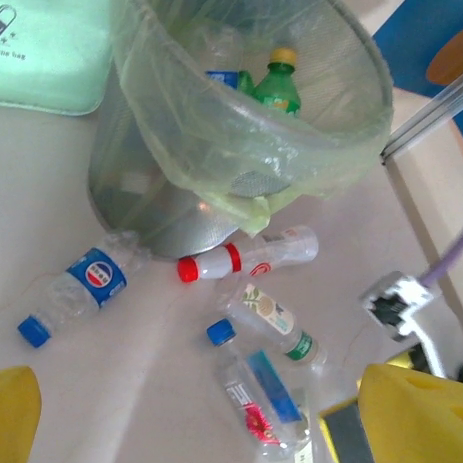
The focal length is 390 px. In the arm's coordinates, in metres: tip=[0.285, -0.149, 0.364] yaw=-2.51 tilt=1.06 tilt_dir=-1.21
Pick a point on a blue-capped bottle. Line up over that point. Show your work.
Blue-capped bottle: at (95, 279)
Where the gripper would land: (40, 454)
Offset right in the image: about 0.019 m
Offset up in the image: about 0.157 m
Image right, in the arm's axes = (cos(yaw), sin(yaw)) = (cos(-2.51), sin(-2.51)) = (-0.807, -0.590)
Image up, in the arm's axes = (-sin(yaw), cos(yaw)) = (0.590, -0.807)
Move = offset right * image right + offset up * image up = 0.019 * (-0.807, -0.590) + 0.157 * (0.590, -0.807) = (0.077, -0.138) m
Target = tip + move = (0.285, -0.149) + (0.077, -0.138) = (0.362, -0.287) m
Distance to move = sqrt(0.077^2 + (-0.138)^2) = 0.158 m
Lined up to begin with (within 0.02 m)? 0.158 >= 0.02, so no
